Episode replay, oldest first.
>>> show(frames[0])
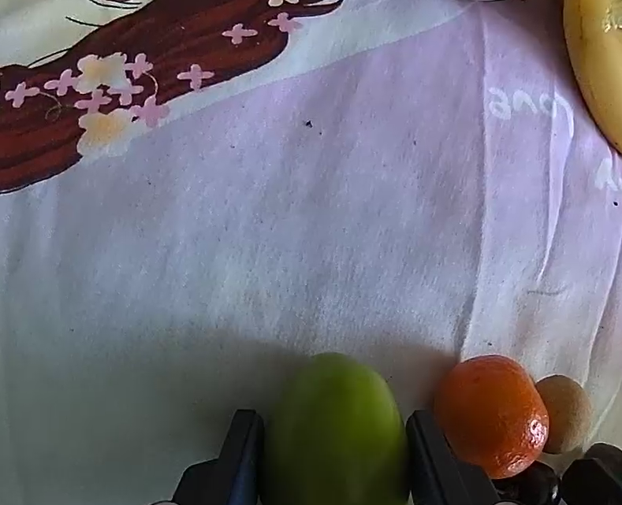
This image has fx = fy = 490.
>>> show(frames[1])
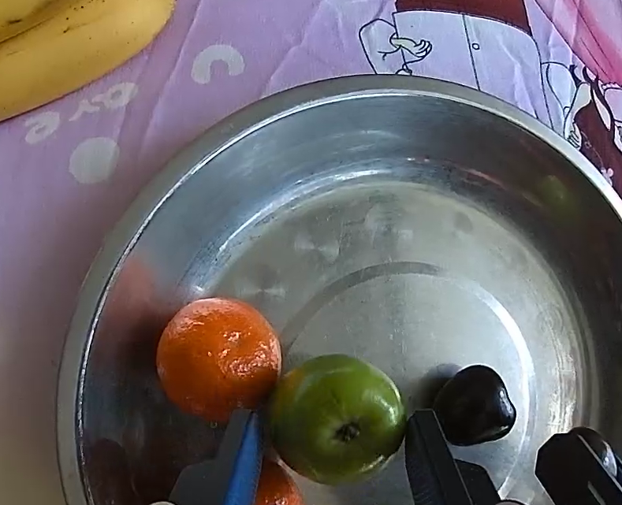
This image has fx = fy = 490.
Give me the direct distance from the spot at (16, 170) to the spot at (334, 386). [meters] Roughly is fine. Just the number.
0.14
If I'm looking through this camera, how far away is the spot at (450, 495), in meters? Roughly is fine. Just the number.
0.08
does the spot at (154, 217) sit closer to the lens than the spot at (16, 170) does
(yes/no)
Yes
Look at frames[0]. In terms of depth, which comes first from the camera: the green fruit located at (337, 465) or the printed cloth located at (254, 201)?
green fruit
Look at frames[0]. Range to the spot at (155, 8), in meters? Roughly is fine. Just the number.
0.15
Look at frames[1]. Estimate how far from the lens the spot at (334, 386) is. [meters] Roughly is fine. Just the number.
0.11
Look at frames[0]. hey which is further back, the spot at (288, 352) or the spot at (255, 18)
spot at (255, 18)
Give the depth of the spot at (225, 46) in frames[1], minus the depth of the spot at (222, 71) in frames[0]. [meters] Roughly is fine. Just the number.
0.04
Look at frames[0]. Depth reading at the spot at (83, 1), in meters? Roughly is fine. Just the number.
0.14
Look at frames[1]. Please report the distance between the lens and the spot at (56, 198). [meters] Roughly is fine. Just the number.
0.16
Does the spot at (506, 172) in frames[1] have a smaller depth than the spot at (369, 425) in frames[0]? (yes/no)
No
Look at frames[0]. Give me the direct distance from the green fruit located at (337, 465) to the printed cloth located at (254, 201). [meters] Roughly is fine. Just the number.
0.08
